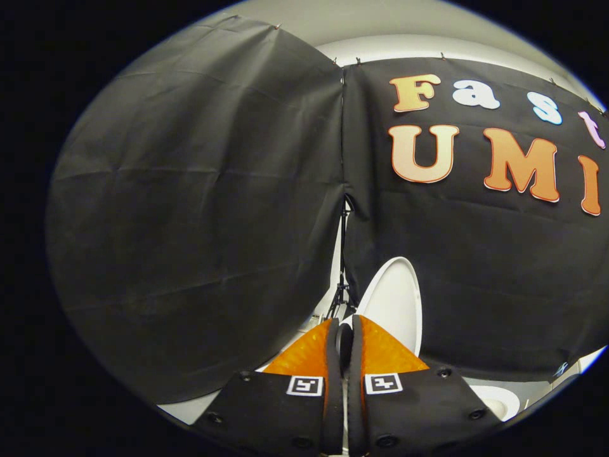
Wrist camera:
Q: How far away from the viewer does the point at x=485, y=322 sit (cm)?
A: 56 centimeters
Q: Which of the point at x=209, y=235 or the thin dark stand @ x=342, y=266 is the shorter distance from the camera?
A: The point at x=209, y=235
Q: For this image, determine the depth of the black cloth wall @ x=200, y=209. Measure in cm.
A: 59 centimeters
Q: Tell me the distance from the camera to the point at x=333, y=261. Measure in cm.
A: 119 centimeters
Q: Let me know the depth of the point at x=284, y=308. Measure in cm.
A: 95 centimeters
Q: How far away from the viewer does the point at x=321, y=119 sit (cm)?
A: 83 centimeters
